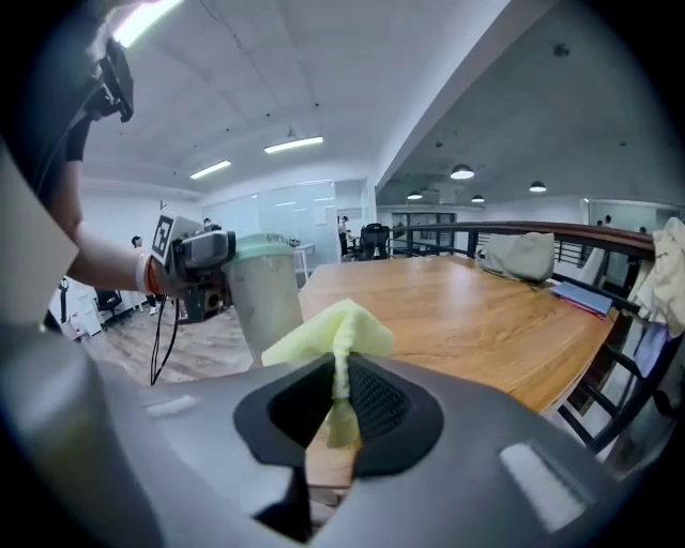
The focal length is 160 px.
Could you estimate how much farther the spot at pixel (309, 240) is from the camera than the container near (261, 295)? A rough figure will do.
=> 157 inches.
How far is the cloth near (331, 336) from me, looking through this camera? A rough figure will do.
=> 4 inches.
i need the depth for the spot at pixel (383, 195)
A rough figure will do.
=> 206 inches.
